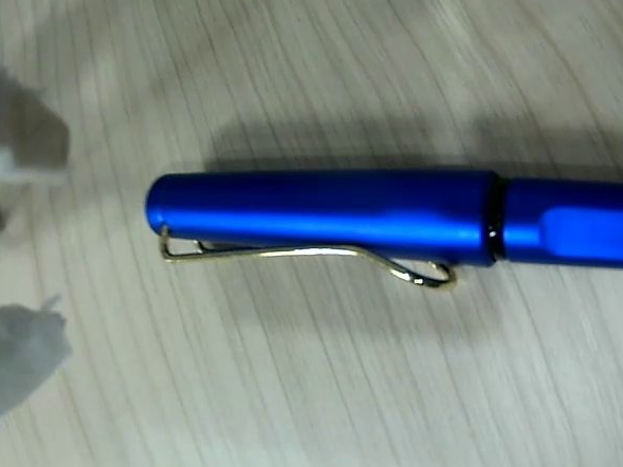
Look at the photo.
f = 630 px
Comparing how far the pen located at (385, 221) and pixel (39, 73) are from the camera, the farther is pixel (39, 73).
